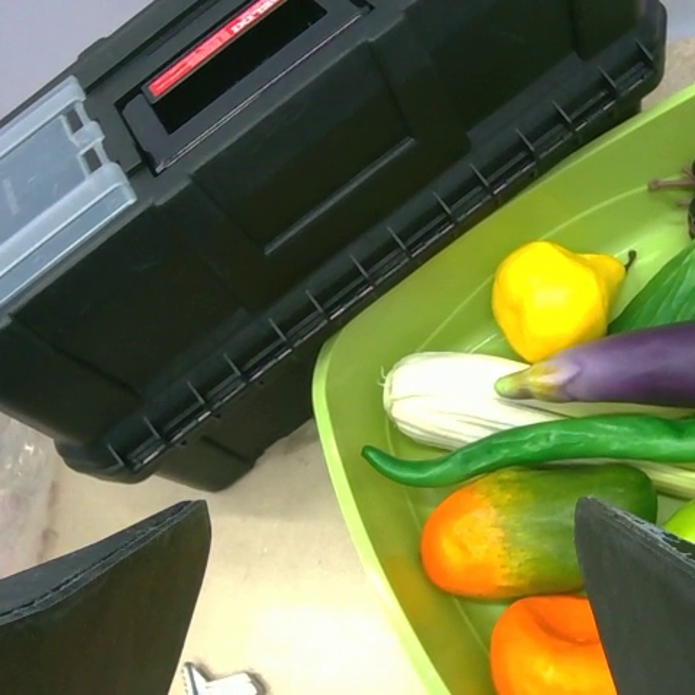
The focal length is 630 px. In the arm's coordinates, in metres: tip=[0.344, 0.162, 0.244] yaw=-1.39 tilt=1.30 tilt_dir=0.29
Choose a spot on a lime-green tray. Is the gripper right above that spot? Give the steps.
Lime-green tray: at (591, 209)
Where the gripper would land: (530, 615)
Error right in the image ≈ 0.065 m
Error up in the image ≈ 0.231 m
Image right, in the arm's axes = (cos(yaw), sin(yaw)) = (cos(-1.39), sin(-1.39)) = (0.180, -0.984)
Image up, in the arm's axes = (-sin(yaw), cos(yaw)) = (0.984, 0.180)
Move = error right × image right + error up × image up = 0.065 × (0.180, -0.984) + 0.231 × (0.984, 0.180) = (0.239, -0.022) m
New position = tip + move = (0.344, 0.162) + (0.239, -0.022) = (0.583, 0.140) m
Distance to move = √(0.239² + (-0.022)²) = 0.240 m
Lined up (within 0.02 m)? 0.240 ≥ 0.02, so no
